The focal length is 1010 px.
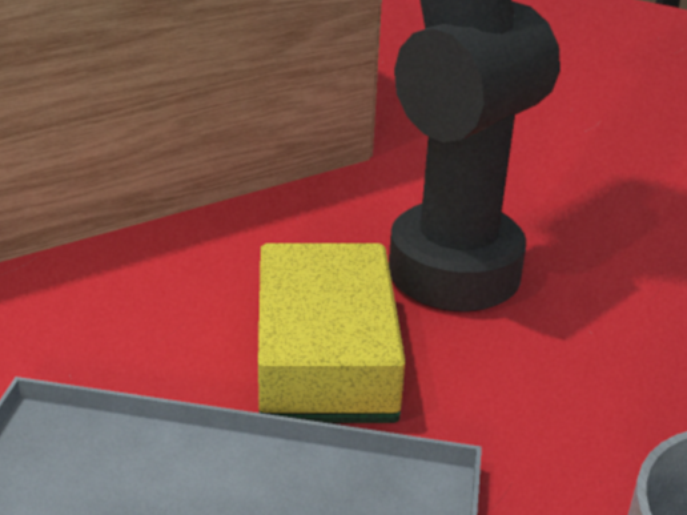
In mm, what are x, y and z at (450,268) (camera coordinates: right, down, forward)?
(61, 6, 584)

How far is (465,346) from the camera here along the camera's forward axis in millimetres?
575

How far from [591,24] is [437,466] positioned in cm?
66.3

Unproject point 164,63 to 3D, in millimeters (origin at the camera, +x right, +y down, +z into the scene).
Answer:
(-112, -122, 626)

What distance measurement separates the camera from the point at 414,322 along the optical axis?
592 millimetres

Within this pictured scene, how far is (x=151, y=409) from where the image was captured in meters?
0.508

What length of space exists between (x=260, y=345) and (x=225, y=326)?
80 mm

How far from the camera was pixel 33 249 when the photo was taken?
63.8 cm

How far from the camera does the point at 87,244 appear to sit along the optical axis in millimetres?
650

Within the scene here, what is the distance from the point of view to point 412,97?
55.5 cm

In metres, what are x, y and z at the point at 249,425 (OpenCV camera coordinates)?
(-0.047, 0.083, 0.502)

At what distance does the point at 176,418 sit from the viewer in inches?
20.01

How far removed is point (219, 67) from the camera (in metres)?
0.650

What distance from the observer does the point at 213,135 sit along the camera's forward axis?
2.208 ft
